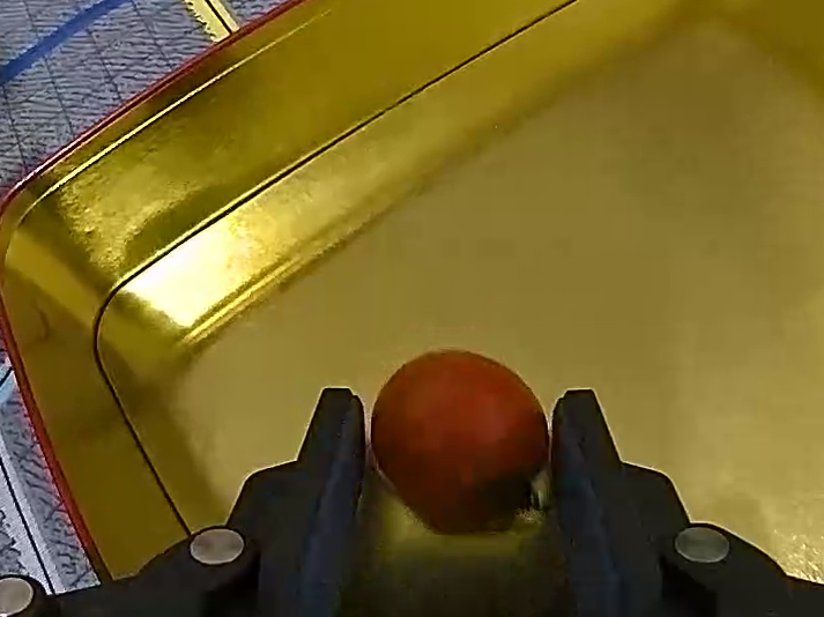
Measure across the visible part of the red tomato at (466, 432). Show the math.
Actual size ≈ 2.6 cm
Edge pixels: (395, 488), (526, 386)
Size in the image = √((526 - 395)² + (488 - 386)²) = 166 px
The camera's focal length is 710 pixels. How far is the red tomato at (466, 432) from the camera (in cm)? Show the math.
Distance = focal length · actual size / size in the image = 710 · 2.6 / 166 = 11.1 cm
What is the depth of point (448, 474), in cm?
10.1
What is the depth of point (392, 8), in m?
0.146
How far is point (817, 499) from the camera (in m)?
0.126
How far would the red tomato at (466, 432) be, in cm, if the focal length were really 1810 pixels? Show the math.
Distance = focal length · actual size / size in the image = 1810 · 2.6 / 166 = 28.3 cm
